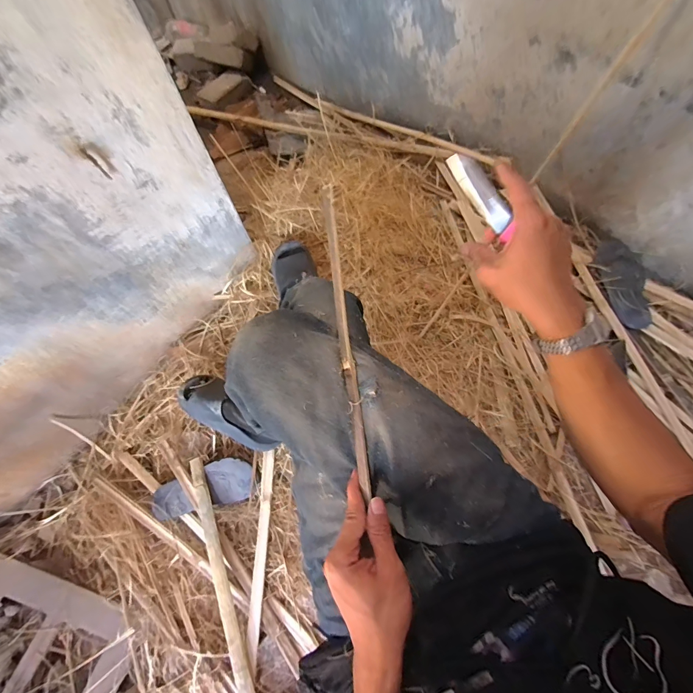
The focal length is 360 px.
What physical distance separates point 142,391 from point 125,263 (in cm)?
37.2

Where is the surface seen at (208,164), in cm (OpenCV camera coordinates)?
(-27.5, -36.2, 71.0)

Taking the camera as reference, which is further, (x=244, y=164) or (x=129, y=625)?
(x=244, y=164)

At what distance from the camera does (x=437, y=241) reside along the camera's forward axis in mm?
983

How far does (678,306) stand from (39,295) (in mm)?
1409

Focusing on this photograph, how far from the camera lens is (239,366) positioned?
361mm

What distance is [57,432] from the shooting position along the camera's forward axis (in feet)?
2.733

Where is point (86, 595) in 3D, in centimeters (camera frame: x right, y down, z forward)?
(-57.5, 55.1, 79.0)

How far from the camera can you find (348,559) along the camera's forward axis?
321mm

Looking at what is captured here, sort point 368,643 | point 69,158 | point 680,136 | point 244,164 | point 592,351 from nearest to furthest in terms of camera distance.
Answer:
point 368,643 < point 592,351 < point 69,158 < point 680,136 < point 244,164

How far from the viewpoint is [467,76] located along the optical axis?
94.9cm

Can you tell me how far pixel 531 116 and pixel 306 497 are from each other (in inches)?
41.21

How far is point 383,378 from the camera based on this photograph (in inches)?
14.96

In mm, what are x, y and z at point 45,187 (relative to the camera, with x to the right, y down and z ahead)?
(-455, -240, 539)

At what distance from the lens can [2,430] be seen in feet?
2.401

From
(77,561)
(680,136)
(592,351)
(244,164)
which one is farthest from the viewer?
(244,164)

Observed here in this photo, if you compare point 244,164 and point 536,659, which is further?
point 244,164

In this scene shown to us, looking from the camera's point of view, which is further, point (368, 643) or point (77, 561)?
point (77, 561)

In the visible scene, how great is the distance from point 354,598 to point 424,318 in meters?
0.745

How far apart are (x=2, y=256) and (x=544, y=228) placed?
2.441 feet

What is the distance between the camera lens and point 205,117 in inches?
51.16

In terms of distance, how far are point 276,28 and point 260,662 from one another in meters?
1.859

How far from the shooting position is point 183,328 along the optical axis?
3.105 feet
